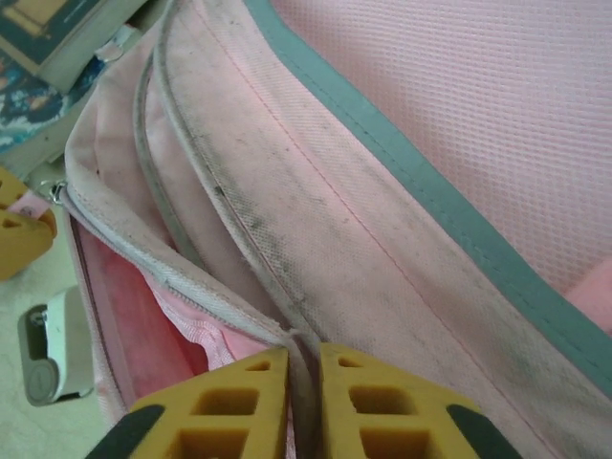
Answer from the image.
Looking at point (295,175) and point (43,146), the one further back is point (43,146).
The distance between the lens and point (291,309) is 0.11 metres.
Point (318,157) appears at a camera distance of 0.12 metres.
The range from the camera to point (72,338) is 0.23 metres.
